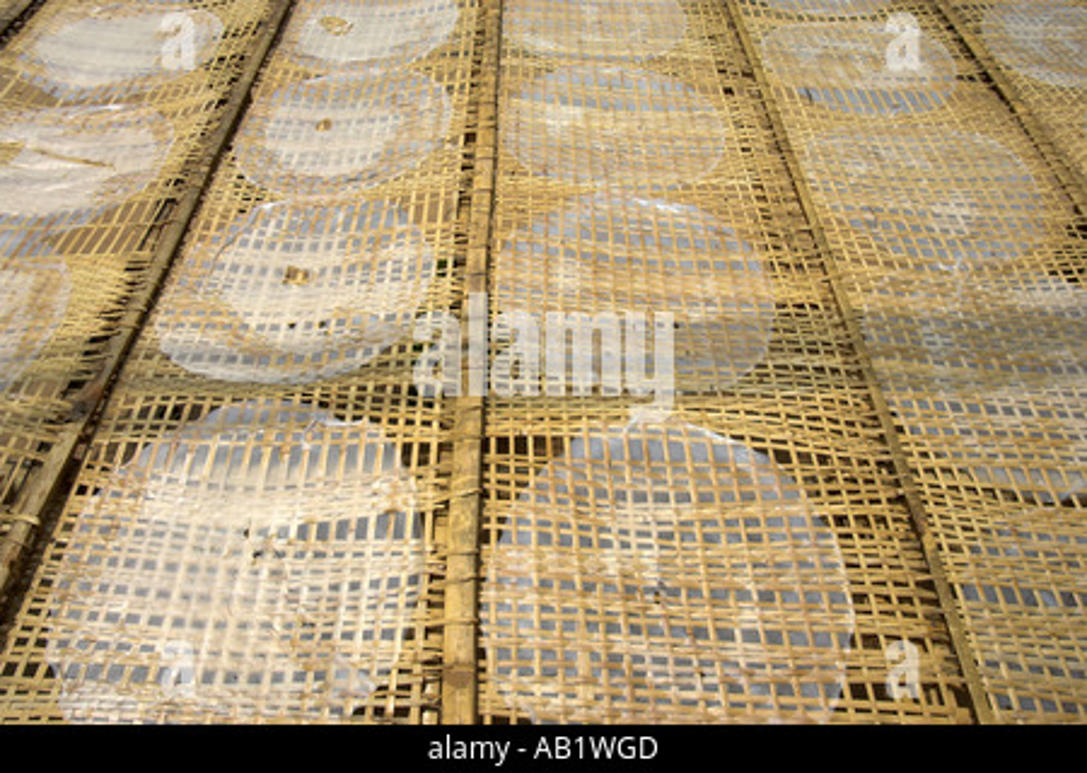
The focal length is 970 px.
Input: Measure the translucent rice paper disc at [240, 573] to the spot at pixel [559, 269], straight line.
A) 65.5 centimetres
B) 43.0 centimetres
Output: B
Input: Need to know if the spot at pixel [559, 269] is further from the camera than the translucent rice paper disc at [240, 573].
A) No
B) Yes
Output: B
Input: I want to know how far the spot at pixel [283, 206] is from the camera.
A) 12.1 centimetres
B) 107.1 centimetres
C) 25.1 centimetres
D) 51.8 centimetres
Output: B
Input: Estimate, in the real 3D scene, the distance from the spot at pixel [955, 600] to the spot at pixel [960, 385].
A) 106.8 centimetres
B) 230.1 centimetres
C) 49.6 centimetres
D) 23.0 centimetres
Output: D
